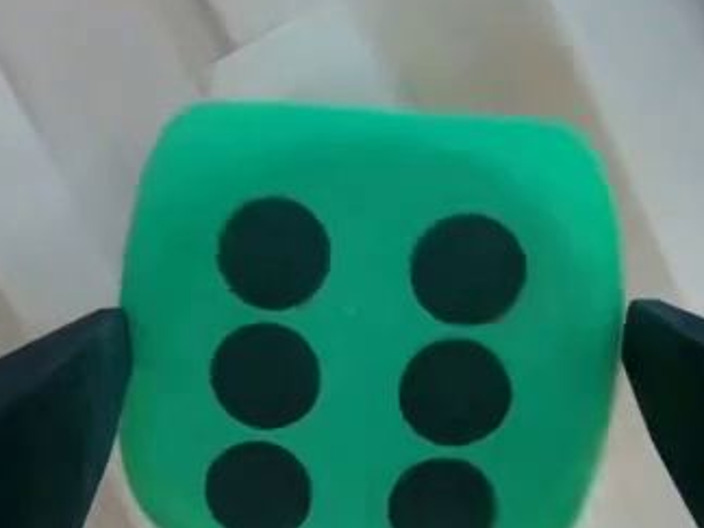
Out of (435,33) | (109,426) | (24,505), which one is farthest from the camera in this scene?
(435,33)

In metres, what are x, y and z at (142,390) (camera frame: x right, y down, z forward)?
(-0.032, 0.019, 0.109)

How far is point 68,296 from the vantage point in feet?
0.624

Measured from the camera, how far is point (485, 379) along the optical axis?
10.8 centimetres

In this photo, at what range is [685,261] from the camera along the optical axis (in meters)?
0.184

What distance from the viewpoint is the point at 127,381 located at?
0.350 feet

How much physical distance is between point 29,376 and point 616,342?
8.3 cm

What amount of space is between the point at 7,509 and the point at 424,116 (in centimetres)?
7.7

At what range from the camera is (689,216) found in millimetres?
181

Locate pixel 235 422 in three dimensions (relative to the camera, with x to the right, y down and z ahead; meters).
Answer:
(-0.018, 0.024, 0.109)

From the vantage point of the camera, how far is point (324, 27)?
17.4cm

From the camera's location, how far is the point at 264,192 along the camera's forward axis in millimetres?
105

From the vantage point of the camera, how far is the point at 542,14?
0.172m

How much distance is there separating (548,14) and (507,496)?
117 millimetres

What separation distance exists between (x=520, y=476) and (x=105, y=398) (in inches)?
2.48

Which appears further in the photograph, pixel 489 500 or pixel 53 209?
pixel 53 209

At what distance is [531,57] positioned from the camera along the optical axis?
175 millimetres

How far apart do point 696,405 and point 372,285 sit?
45 millimetres

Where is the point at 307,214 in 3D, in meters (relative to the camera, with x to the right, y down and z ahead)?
(-0.007, -0.008, 0.105)

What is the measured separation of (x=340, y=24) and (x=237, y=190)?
0.281 ft

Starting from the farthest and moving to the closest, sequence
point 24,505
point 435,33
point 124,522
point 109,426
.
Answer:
point 124,522 → point 435,33 → point 109,426 → point 24,505

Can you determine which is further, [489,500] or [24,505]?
[489,500]

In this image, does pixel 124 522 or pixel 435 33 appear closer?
pixel 435 33
